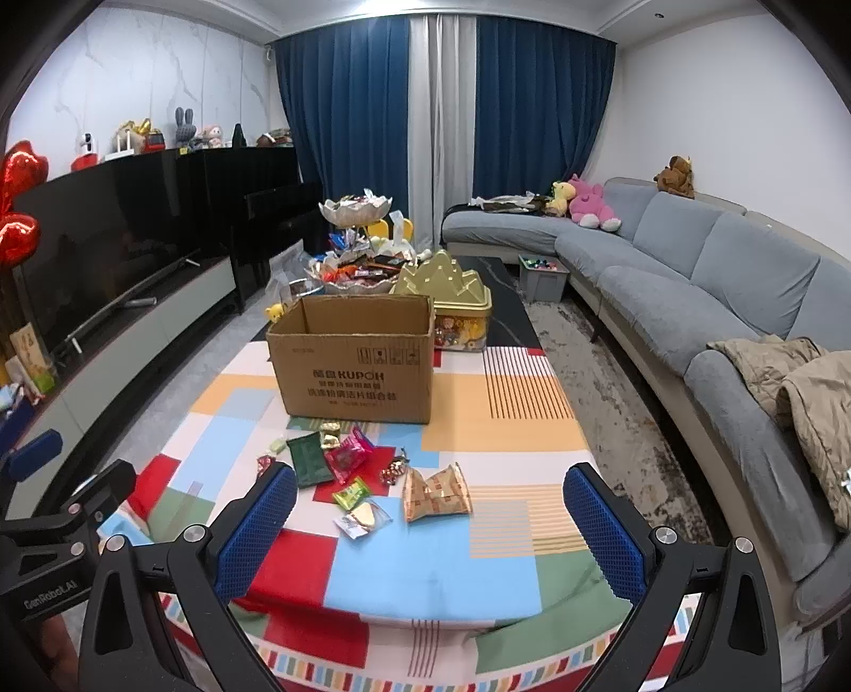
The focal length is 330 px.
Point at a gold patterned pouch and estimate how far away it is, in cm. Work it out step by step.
Location: (435, 492)
Endpoints: (401, 497), (467, 487)
Apparent size = √((467 − 401)² + (497 − 487)²) = 67 px
Actual size ≈ 7.9 cm
Distance from the camera = focal length × actual size ÷ apparent size = 330 × 7.9 ÷ 67 = 38.9 cm
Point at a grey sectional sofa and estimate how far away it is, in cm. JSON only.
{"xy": [691, 277], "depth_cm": 126.5}
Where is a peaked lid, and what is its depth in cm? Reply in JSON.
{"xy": [452, 297], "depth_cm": 61.6}
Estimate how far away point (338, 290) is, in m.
0.693
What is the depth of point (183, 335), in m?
1.308
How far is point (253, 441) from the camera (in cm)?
45.6
